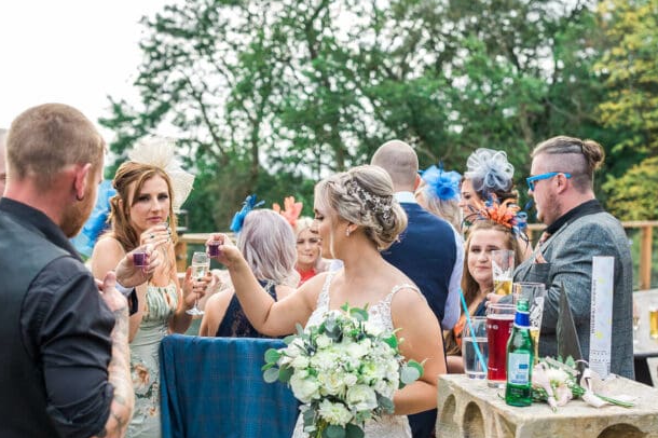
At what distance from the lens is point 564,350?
3151mm

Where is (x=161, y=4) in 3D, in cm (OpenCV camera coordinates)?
(-424, -541, 2332)

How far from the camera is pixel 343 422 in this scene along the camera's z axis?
303cm

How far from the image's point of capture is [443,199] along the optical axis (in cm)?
541

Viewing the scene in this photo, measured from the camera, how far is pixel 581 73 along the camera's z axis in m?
25.1

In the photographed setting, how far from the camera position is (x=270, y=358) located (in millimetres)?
3203

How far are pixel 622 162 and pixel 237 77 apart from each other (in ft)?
37.7

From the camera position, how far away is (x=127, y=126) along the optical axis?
75.7 ft

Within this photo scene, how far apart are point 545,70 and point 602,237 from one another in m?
22.8

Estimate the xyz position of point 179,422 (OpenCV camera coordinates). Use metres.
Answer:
(-0.62, 0.85, 3.76)

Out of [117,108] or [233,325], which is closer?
[233,325]

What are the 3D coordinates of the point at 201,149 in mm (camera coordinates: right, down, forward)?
(-3323, -1802, 23771)

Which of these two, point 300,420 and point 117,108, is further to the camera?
point 117,108

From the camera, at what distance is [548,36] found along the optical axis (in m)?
25.8

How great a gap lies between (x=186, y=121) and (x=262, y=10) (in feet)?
11.4

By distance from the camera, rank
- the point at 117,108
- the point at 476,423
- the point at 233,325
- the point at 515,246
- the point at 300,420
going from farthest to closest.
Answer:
the point at 117,108
the point at 515,246
the point at 233,325
the point at 300,420
the point at 476,423

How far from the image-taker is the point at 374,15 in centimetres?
2359

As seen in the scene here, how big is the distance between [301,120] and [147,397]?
18.5 metres

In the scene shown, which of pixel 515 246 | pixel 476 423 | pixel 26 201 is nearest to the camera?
pixel 26 201

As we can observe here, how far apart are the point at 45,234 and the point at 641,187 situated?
2357 cm

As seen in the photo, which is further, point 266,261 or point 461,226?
point 461,226

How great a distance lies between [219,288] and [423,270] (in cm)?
106

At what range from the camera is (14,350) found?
2.08 m
